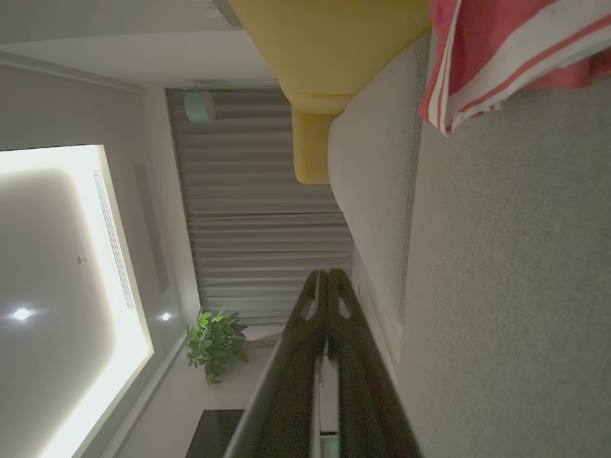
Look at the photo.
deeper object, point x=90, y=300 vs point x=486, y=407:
point x=90, y=300
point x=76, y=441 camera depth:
2.4 m
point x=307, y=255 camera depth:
4.0 m
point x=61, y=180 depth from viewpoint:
2.6 m
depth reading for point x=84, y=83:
2.7 m
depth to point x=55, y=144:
2.4 m
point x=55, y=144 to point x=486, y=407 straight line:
3.0 m
